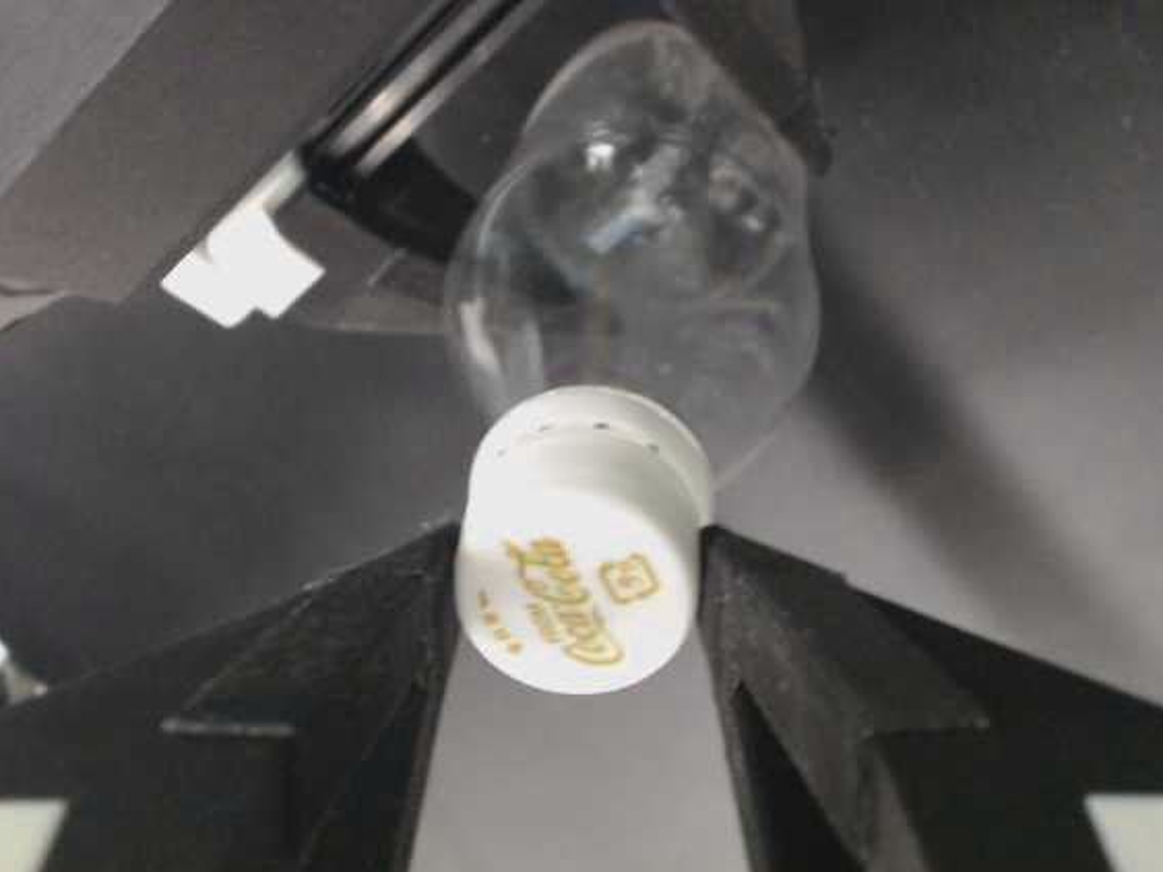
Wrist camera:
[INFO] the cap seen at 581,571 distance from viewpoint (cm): 15.4
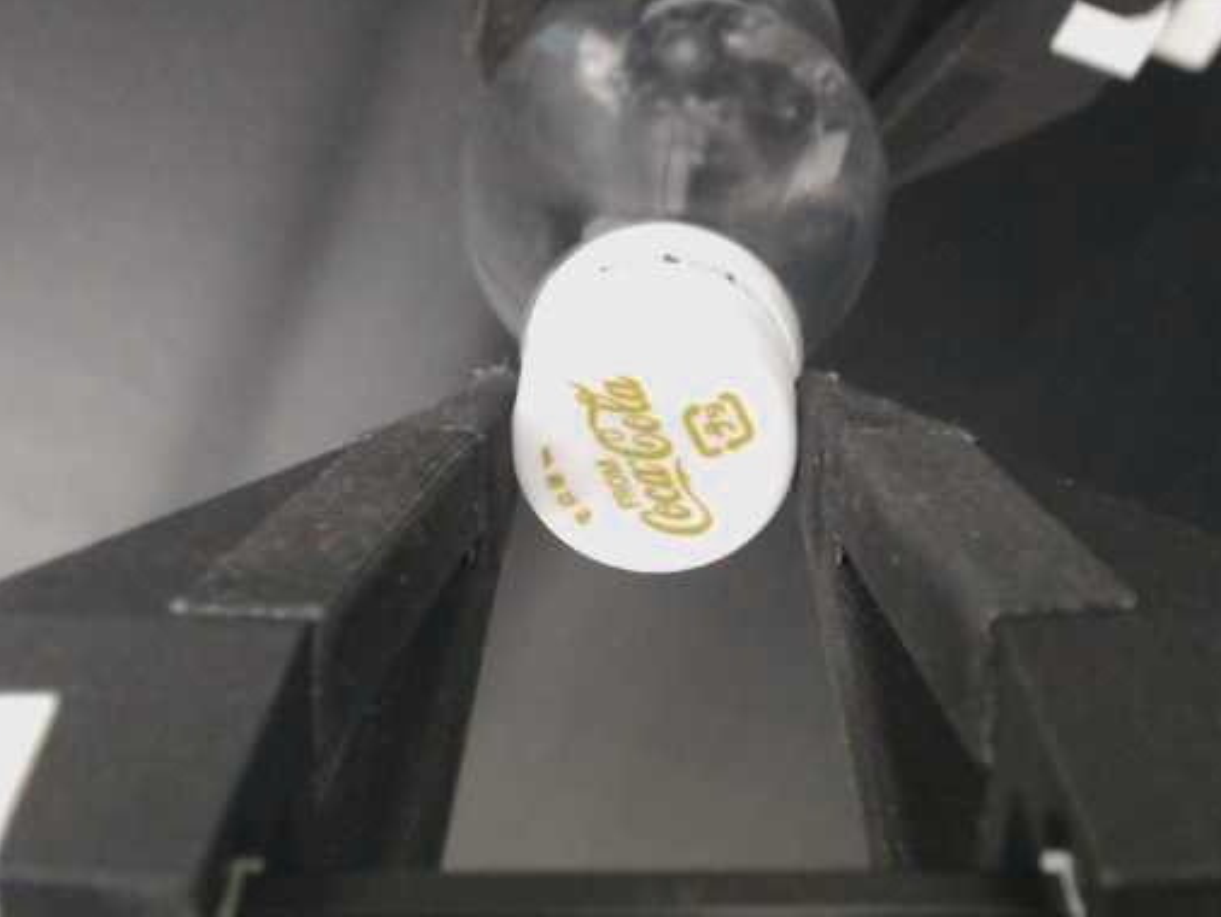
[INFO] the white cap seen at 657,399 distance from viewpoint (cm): 15.1
